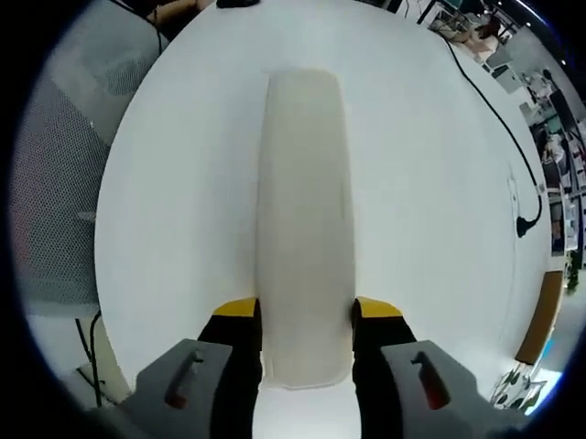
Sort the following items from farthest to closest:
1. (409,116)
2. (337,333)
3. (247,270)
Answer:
(409,116) > (247,270) > (337,333)

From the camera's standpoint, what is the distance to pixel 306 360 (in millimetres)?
98

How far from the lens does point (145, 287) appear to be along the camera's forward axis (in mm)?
110

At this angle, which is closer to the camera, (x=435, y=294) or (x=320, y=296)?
(x=320, y=296)

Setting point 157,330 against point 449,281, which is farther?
point 449,281

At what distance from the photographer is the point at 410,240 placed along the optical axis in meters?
0.141

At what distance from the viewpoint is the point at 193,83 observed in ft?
0.470

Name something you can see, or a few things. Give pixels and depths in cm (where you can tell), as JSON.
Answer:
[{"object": "cable", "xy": [492, 108]}, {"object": "cutlery case", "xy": [304, 201], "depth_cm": 11.9}, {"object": "white table", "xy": [183, 183], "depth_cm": 12.8}]

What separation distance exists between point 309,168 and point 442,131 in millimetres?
179

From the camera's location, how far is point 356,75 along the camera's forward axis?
6.49 inches

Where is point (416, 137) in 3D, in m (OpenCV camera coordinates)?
(0.113, -0.076, 0.159)

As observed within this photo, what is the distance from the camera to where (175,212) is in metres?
0.124

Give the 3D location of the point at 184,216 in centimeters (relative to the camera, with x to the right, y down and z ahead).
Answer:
(-8.7, 0.2, 12.4)

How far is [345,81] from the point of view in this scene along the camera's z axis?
161 mm

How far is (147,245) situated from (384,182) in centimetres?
19.8

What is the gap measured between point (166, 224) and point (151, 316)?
8.2 cm

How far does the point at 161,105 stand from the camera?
13.6cm

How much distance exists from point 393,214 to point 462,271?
4.42 inches
